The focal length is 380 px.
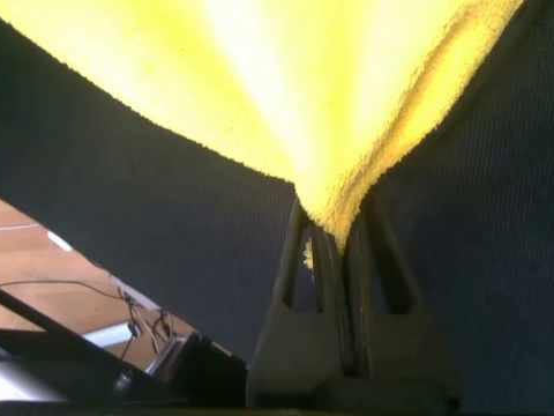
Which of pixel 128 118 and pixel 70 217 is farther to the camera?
pixel 70 217

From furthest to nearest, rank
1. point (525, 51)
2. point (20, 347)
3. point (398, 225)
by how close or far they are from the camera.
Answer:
point (20, 347), point (398, 225), point (525, 51)

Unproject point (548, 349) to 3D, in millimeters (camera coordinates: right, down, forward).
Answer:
(132, 69, 171)

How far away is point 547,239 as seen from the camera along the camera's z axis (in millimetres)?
155

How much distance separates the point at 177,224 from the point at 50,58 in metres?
0.099

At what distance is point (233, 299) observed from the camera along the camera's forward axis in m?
0.206

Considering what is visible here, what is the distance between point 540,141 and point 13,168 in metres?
0.260

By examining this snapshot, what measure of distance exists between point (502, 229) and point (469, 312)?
4.5 centimetres

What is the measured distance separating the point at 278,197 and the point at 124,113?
0.085m

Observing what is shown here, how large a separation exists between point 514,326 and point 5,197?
0.919 ft

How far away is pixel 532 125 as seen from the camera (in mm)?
143

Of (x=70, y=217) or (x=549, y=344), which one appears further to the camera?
(x=70, y=217)

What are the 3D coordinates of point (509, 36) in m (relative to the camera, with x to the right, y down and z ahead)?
(0.088, -0.065, 0.136)

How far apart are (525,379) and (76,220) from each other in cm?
25.2

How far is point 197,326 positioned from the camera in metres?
0.221

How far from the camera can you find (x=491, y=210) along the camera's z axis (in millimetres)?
157

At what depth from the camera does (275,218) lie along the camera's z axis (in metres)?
0.184

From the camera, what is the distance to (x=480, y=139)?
15.0 centimetres

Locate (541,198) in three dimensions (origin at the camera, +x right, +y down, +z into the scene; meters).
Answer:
(0.113, -0.004, 0.151)

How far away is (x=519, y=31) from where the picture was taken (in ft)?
0.442

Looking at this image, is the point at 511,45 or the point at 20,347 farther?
the point at 20,347

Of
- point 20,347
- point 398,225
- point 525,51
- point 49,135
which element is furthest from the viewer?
point 20,347

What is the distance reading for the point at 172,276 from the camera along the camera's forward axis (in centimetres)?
21.2
